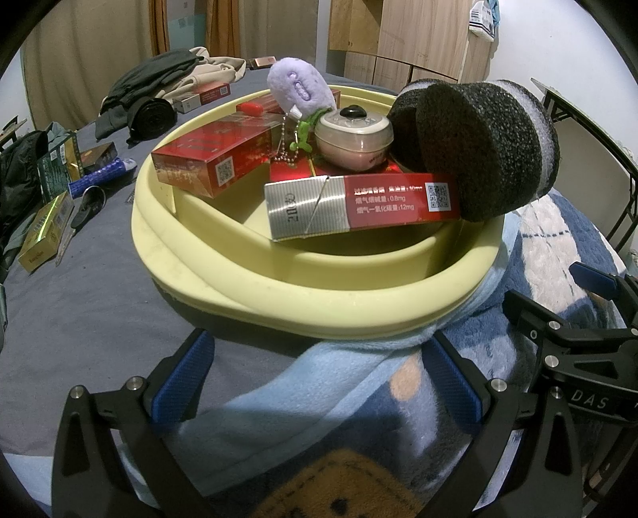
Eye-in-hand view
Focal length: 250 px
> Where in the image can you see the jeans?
I can't spot any jeans.
> Locate a silver-and-red carton and estimate the distance from the camera (m).
[359, 207], 0.09 m
> Do you have the pink round case in sight?
yes
> The surface at [452, 367] to the yellow plastic basin at [319, 303], how far in m? Round it.
Just about 0.06 m.
> If I'm looking through this camera, how far away is the surface at [400, 118] in m? Round it.
I'd say 0.11 m.
